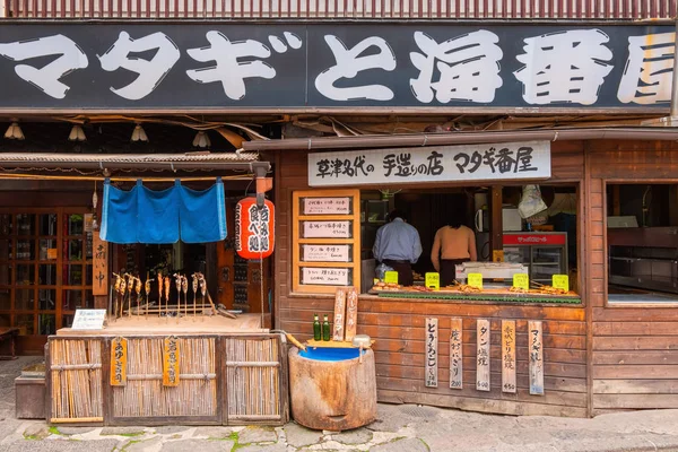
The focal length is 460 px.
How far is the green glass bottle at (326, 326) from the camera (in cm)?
676.6
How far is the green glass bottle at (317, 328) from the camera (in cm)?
677.3
